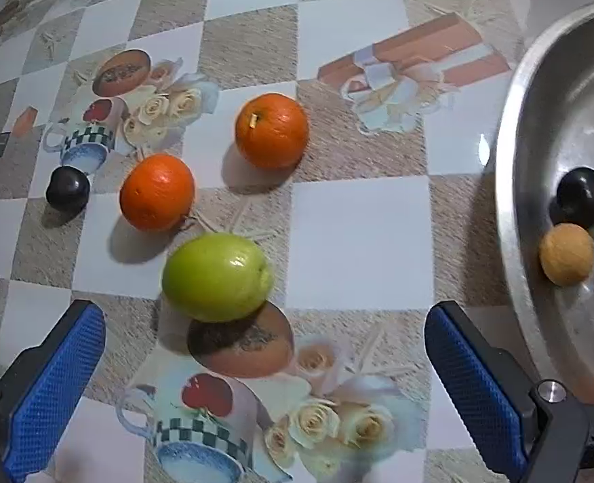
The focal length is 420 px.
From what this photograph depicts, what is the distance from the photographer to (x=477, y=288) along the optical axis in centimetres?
16.9

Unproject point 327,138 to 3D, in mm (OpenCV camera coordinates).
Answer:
(16, -52, 206)

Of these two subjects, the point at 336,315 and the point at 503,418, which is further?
the point at 336,315

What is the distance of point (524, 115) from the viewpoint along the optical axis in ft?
0.498

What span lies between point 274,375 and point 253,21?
20.9 cm

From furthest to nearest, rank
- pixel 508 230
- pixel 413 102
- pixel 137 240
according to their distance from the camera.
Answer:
1. pixel 137 240
2. pixel 413 102
3. pixel 508 230

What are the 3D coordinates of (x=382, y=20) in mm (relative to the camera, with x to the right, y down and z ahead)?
(53, -127, 214)

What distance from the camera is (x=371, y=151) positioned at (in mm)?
198

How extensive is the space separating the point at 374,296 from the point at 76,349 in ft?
0.412

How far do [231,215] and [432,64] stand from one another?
13.4 cm

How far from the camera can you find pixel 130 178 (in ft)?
0.615

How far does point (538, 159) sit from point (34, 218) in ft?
1.004

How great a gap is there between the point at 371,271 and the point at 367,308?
0.016 metres

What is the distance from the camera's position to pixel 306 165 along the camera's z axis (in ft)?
0.673

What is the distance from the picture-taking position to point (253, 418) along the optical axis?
0.179 m

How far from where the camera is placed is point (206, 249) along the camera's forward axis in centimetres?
17.0

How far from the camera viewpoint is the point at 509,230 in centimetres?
14.1

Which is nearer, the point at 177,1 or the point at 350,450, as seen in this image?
the point at 350,450

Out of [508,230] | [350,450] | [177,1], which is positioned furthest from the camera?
[177,1]

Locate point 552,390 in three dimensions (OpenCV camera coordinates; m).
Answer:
(0.055, 0.034, 0.074)

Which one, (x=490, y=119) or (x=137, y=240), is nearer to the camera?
(x=490, y=119)

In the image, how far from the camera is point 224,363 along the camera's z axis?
7.47 inches

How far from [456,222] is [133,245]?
0.169 metres
